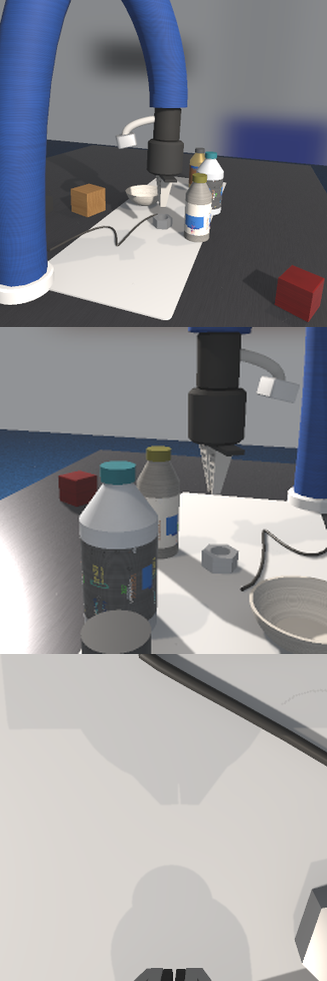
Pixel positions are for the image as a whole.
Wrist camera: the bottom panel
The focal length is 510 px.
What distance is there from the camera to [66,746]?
195 mm

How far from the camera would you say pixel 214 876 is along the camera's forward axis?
19.9cm

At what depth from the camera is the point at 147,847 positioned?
20.0 centimetres

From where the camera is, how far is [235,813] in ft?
0.63

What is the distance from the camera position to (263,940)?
202 millimetres
